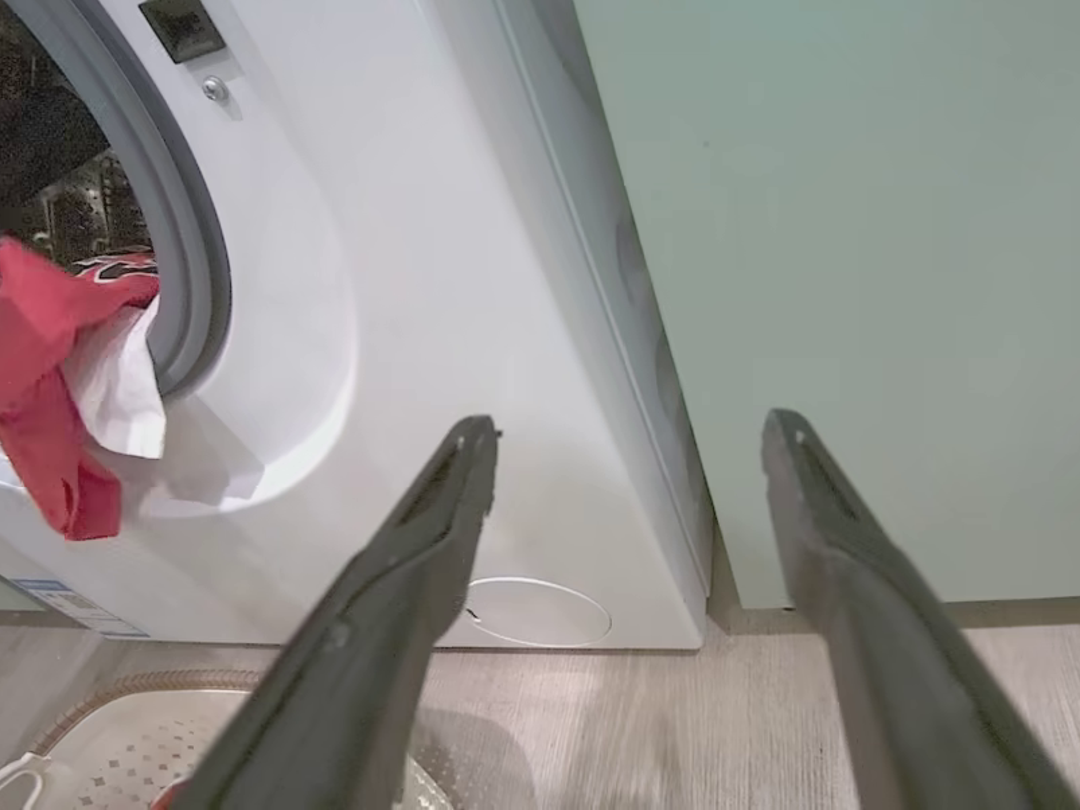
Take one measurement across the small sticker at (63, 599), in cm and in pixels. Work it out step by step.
Real size ~ 10.9 cm
Endpoints: (27, 578), (129, 637)
Size in pixels = sqrt((129 - 27)**2 + (637 - 578)**2) = 118 px
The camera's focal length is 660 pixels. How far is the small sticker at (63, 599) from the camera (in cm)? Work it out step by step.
Distance = focal length * real size / size in pixels = 660 * 10.9 / 118 = 61.0 cm
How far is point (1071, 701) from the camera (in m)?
0.410
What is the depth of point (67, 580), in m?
0.531
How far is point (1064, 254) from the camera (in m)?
0.228
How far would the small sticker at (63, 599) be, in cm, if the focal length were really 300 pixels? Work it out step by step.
Distance = focal length * real size / size in pixels = 300 * 10.9 / 118 = 27.7 cm
